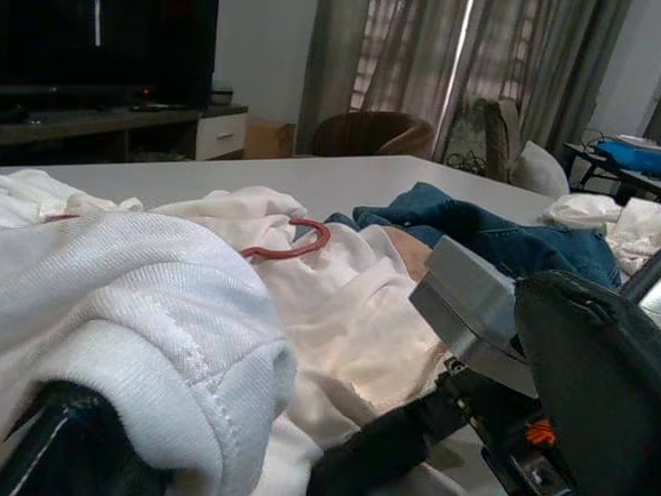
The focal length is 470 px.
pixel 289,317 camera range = 32 cm
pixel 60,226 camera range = 11 cm
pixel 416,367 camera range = 27 cm
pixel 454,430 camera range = 21 cm
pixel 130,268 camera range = 9 cm
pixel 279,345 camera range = 9 cm
